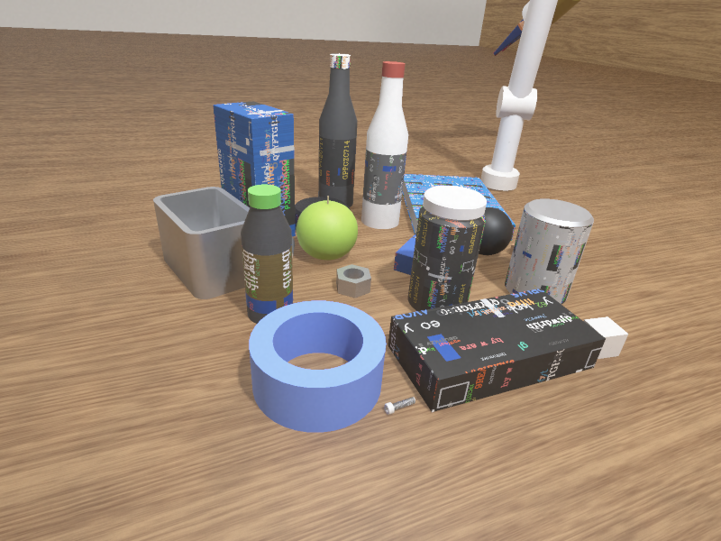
the depth at the can at pixel (548, 248), in m?
Answer: 0.489 m
Work out how far pixel (595, 359) is from the camera's viewpoint. Report lengths in m.
Answer: 0.433 m
What is the distance between the camera and the bolt at pixel (398, 405), in m?
Answer: 0.376 m
Nearer to camera: pixel (217, 233), or pixel (295, 319)?
Answer: Pixel (295, 319)
